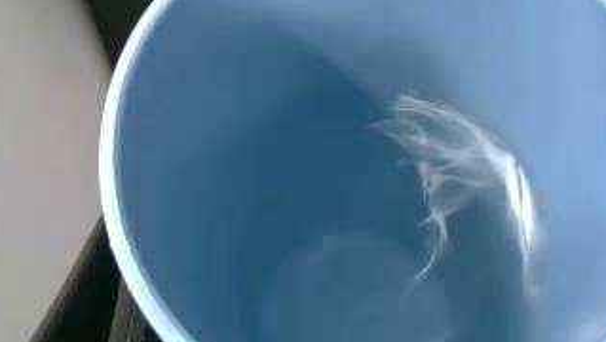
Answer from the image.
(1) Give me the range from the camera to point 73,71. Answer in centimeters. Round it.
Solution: Looks like 47cm.
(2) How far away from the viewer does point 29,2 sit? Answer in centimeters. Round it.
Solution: It's roughly 46cm from the lens.
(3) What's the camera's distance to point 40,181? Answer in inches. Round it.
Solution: 16in from the camera.
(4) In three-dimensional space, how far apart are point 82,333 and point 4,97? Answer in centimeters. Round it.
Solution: The distance is about 37cm.
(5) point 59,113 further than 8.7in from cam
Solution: yes
